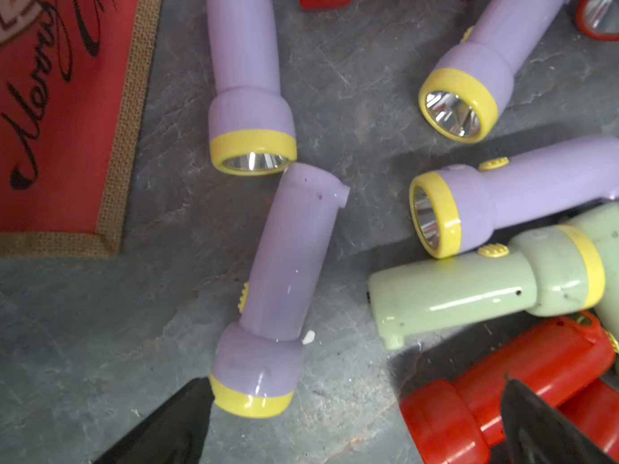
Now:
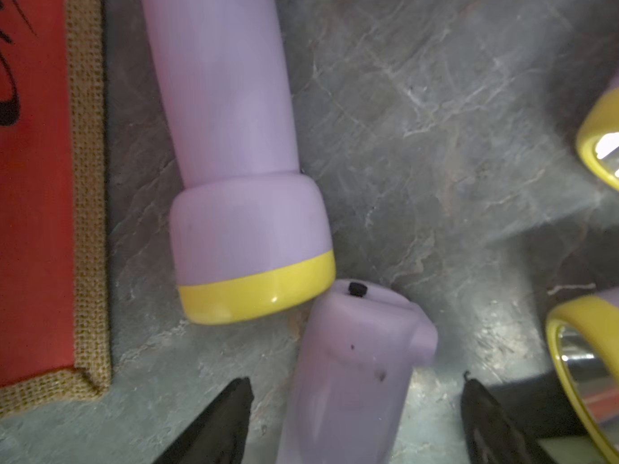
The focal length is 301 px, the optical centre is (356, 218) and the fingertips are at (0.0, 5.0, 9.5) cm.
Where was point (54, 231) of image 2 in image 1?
[104, 130]
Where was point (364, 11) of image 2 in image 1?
[320, 33]
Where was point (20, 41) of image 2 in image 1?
[108, 12]
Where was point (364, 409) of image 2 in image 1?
[309, 215]
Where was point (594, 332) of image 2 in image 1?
[424, 182]
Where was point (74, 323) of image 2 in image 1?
[101, 199]
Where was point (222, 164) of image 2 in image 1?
[243, 80]
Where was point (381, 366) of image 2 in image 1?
[320, 191]
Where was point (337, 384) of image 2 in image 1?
[296, 201]
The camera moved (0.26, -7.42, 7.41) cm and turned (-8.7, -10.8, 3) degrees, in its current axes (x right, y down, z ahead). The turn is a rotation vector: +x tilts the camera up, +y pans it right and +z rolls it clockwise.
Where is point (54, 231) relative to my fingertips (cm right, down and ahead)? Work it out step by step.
Same point in image 1: (104, 130)
Lens distortion: small
With the camera's turn undone = (104, 130) rotated by (8.7, 10.8, -3) degrees = (174, 104)
Shift in y = 104 - 231 = -127 px
Pixels from centre = 104 - 218 = -114 px
Depth = (focal length * move down - pixels from centre * move ahead) / shift = (301 * (-7.42) - (-114) * 7.41) / (-127) = (-2233.42 - (-844.74)) / (-127) = -1388.68 / (-127) = 10.9 cm
Right of the camera = (x - centre x) * depth / focal length = (54 - 356) * 10.9 / 301 = -10.9 cm
Down from the camera = (y - centre y) * depth / focal length = (231 - 218) * 10.9 / 301 = 0.5 cm
Offset = (right, down, depth) - fingertips = (-10.9, 0.5, 10.9) - (0.0, 5.0, 9.5) = (-10.9, -4.5, 1.4) cm
Between the fingers? no
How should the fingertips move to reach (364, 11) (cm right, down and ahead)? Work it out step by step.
Same point in image 1: (320, 33)
Lens distortion: small, but non-square pixels can throw off triangulation
Depth ~ 10.4 cm
Right of the camera ~ 0.3 cm
Down from the camera ~ -6.7 cm
Offset = (right, down, depth) - fingertips = (0.3, -6.7, 10.4) - (0.0, 5.0, 9.5) = (0.3, -11.7, 0.9) cm
Between the fingers? no
